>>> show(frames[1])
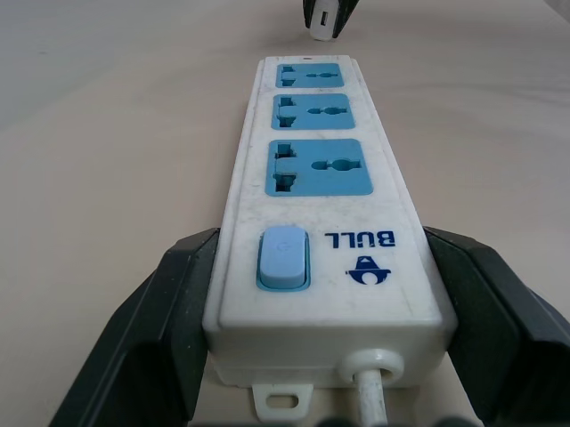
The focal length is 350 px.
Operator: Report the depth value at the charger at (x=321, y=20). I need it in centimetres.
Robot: I'd say 27.1 centimetres.
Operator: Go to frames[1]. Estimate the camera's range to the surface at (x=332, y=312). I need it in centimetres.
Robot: I'd estimate 7.6 centimetres.
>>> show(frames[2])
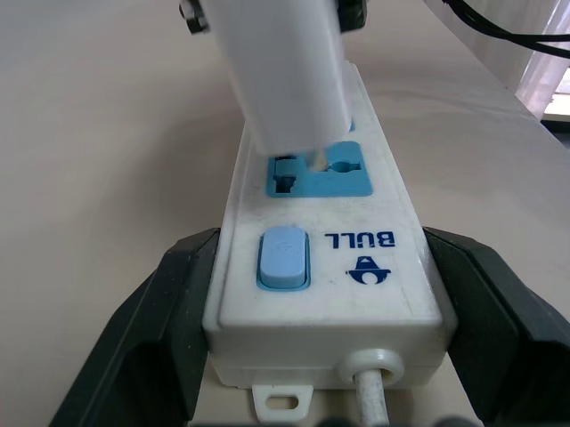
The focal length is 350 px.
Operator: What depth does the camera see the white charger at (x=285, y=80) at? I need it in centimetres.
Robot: 6.9 centimetres, roughly.
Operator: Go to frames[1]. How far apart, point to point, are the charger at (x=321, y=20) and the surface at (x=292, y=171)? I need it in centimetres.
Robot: 20.9 centimetres or so.
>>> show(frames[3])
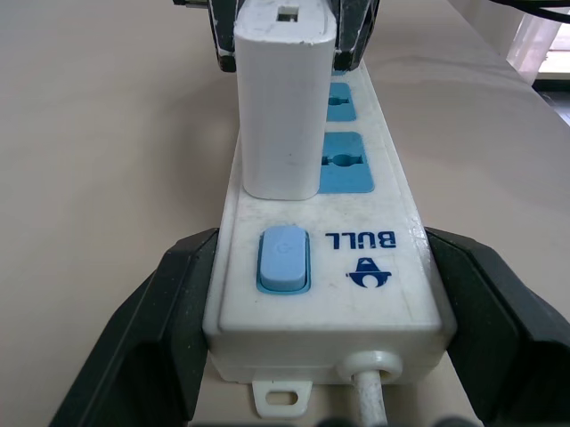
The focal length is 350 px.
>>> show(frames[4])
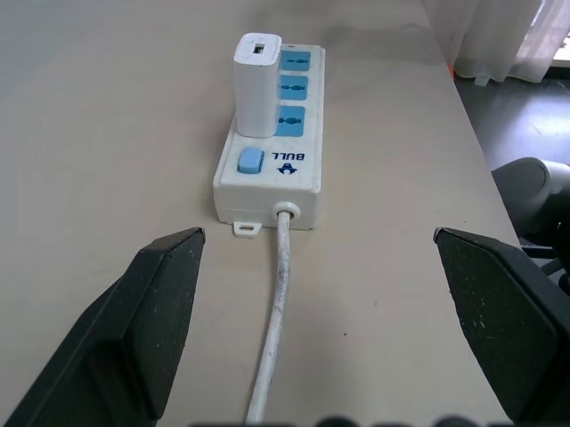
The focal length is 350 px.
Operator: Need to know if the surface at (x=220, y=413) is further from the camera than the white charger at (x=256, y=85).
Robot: Nope
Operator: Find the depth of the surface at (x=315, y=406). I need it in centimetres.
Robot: Estimated at 14.4 centimetres.
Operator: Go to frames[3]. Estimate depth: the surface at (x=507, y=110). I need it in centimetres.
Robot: The camera is 20.0 centimetres from the surface at (x=507, y=110).
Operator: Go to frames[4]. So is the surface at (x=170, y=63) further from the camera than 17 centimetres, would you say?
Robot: Yep
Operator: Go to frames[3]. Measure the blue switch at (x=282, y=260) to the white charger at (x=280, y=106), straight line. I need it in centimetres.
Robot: Roughly 3.7 centimetres.
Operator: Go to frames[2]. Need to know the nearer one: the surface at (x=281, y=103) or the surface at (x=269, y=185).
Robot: It looks like the surface at (x=281, y=103) is nearer.
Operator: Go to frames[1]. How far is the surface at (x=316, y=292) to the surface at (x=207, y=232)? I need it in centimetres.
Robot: I get 3.6 centimetres.
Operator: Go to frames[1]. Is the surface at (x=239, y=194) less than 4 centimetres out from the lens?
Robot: Nope
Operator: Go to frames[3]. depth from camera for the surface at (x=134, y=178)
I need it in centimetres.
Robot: Roughly 16.0 centimetres from the viewpoint.
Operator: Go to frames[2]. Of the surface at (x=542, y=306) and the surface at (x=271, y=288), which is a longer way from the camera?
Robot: The surface at (x=271, y=288) is more distant.
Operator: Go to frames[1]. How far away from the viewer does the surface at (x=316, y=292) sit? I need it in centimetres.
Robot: Approximately 8.0 centimetres.
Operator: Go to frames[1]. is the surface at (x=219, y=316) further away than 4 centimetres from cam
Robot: Yep
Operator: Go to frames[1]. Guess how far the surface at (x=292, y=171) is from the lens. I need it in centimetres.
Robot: The camera is 11.6 centimetres from the surface at (x=292, y=171).
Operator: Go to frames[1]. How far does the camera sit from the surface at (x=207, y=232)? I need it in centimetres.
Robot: It's 9.8 centimetres away.
